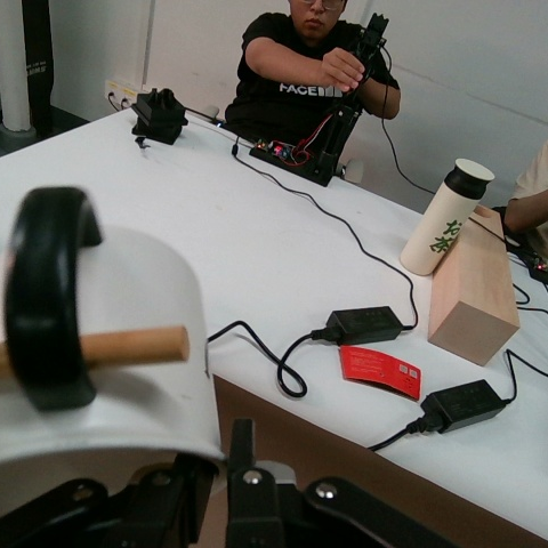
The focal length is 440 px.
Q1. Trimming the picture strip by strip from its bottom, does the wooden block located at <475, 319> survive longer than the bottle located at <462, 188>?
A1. no

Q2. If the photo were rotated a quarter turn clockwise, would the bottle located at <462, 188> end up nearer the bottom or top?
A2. bottom

